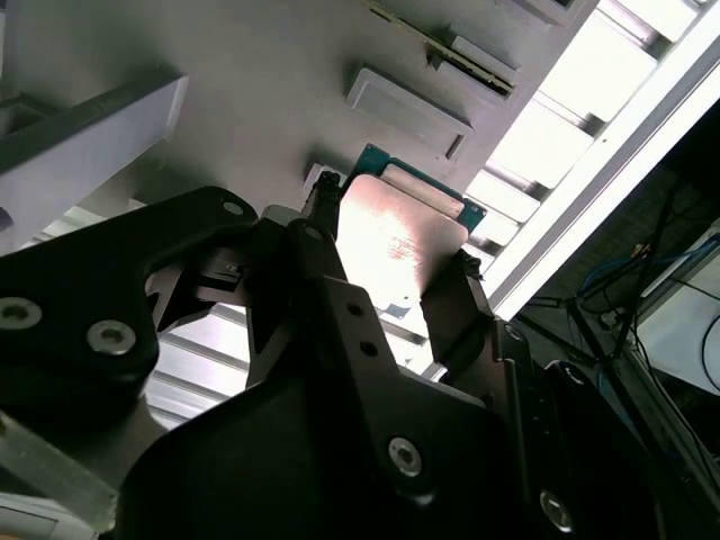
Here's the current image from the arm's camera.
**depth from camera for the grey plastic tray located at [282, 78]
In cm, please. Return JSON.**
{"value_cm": 19.9}

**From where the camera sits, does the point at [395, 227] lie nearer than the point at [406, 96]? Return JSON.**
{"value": true}

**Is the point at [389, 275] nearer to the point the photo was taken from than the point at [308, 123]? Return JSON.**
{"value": true}

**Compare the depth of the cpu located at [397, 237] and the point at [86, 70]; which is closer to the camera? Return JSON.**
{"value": "cpu located at [397, 237]"}

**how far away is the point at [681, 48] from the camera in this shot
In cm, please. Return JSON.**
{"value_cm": 19.5}

